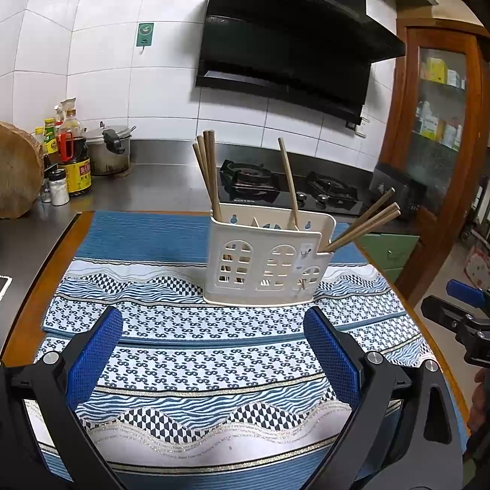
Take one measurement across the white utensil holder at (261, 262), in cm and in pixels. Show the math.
Real size ~ 15.2 cm
Opposite edges: (264, 305), (275, 208)
Apparent size = sqrt((275 - 264)**2 + (305 - 208)**2) = 98 px
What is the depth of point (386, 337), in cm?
30.3
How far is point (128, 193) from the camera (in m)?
0.72
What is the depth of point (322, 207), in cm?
81.8
